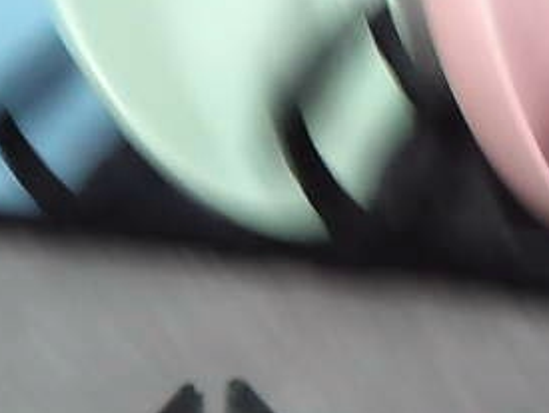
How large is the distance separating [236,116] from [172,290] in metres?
0.081

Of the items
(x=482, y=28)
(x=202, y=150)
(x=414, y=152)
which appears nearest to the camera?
(x=482, y=28)

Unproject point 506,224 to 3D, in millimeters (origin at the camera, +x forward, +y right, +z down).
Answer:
(353, 88, 7)

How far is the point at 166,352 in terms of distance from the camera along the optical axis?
0.359 m

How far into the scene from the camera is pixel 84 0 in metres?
0.322

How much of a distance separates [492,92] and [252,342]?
0.481ft

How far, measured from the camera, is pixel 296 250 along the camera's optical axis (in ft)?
1.226

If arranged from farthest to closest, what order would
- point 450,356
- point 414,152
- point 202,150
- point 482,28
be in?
point 414,152, point 202,150, point 450,356, point 482,28

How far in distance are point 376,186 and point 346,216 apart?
21mm

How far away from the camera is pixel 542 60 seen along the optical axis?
33.2 centimetres

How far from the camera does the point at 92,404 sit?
0.345 meters

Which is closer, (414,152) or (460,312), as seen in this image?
(460,312)

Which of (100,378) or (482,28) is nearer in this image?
(482,28)

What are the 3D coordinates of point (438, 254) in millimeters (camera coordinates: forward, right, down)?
(338, 60, 18)

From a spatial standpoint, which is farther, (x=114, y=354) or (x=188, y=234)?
(x=188, y=234)

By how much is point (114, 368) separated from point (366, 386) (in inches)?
4.13

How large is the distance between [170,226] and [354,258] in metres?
0.093

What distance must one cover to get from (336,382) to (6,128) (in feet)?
0.698

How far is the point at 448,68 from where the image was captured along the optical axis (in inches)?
10.18

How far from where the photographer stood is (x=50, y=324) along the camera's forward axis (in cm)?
39.5

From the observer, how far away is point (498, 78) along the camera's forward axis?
0.811ft

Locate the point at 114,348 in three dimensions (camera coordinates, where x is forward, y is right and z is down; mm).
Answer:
(369, -66, 59)

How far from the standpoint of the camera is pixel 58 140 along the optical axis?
47.0cm
